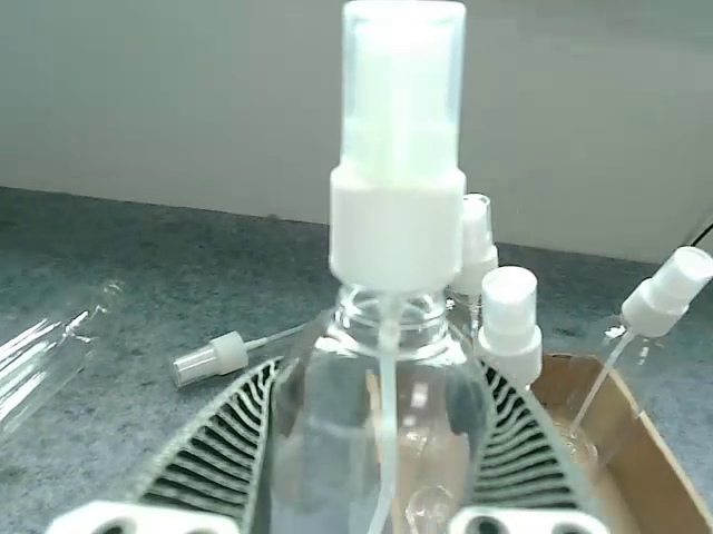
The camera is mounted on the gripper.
Q1. Which sits further from the lens, the box @ [630, 445] or the held bottle @ [384, 367]? Use a full sentence.
A1. Of the held bottle @ [384, 367] and the box @ [630, 445], the one with the larger depth is the box.

Q2. Estimate how far point [299, 127] lies from the held bottle @ [384, 367] in the physical scene. Tell me briefly.
A2. Straight-line distance, the held bottle @ [384, 367] to point [299, 127]: 382 mm.

Q3. Which is closest to the camera between point [476, 259] and point [299, 127]? Use a full sentence.
A3. Between point [476, 259] and point [299, 127], the one that comes first in depth is point [476, 259].

